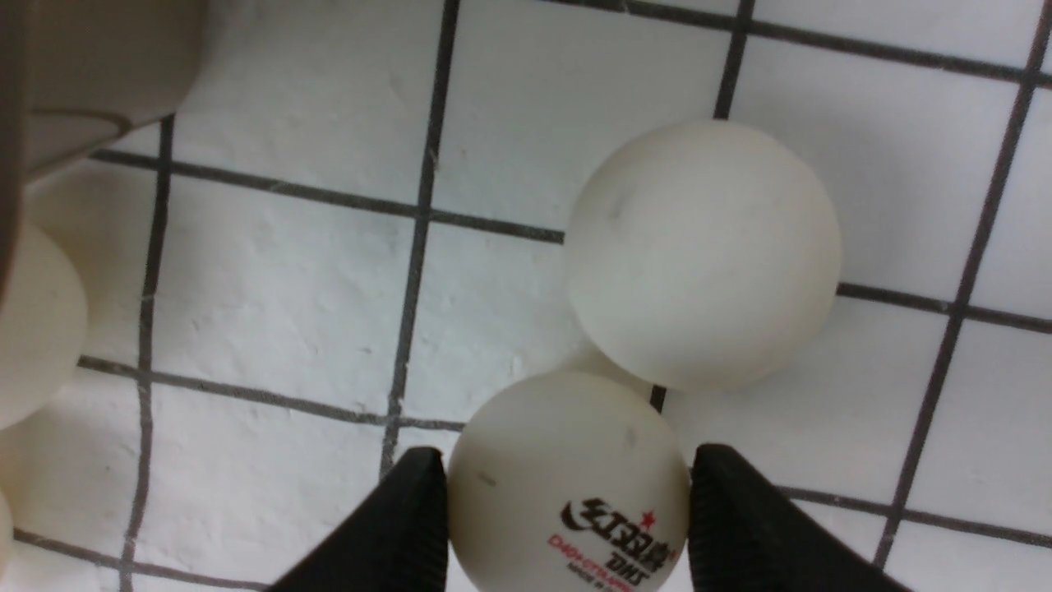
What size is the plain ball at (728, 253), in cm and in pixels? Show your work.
Real size ~ 3.9 cm
Endpoints: (566, 265), (840, 245)
Size in pixels = sqrt((840 - 566)**2 + (265 - 245)**2) = 275 px
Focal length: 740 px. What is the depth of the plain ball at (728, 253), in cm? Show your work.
Distance from the camera = focal length * real size / size in pixels = 740 * 3.9 / 275 = 10.5 cm
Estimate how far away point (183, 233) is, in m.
0.137
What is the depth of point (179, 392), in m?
0.144
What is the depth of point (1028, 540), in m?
0.142
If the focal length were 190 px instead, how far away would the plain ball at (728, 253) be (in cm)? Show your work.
Distance from the camera = focal length * real size / size in pixels = 190 * 3.9 / 275 = 2.7 cm
